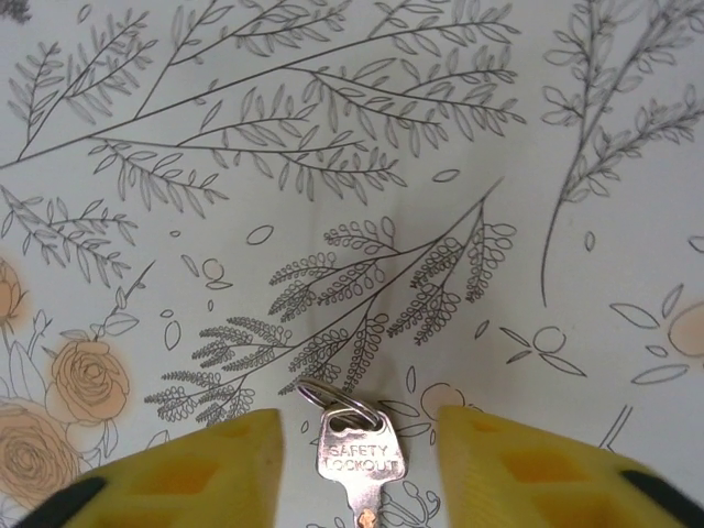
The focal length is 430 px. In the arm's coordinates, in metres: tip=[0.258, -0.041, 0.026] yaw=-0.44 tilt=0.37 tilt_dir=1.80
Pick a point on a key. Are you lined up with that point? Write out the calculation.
Key: pixel (362, 460)
Where the gripper would land: (374, 394)
Offset right in the image ≈ -0.004 m
Offset up in the image ≈ -0.018 m
Image right, in the arm's axes = (cos(yaw), sin(yaw)) = (cos(-0.44), sin(-0.44)) = (0.905, -0.426)
Image up, in the arm's axes = (-sin(yaw), cos(yaw)) = (0.426, 0.905)
Move = offset right × image right + offset up × image up = -0.004 × (0.905, -0.426) + (-0.018) × (0.426, 0.905) = (-0.011, -0.015) m
Goal = tip + move = (0.258, -0.041) + (-0.011, -0.015) = (0.247, -0.056) m
Length of the move = √((-0.011)² + (-0.015)²) = 0.019 m
Lined up (within 0.02 m)? 0.019 < 0.02, so yes
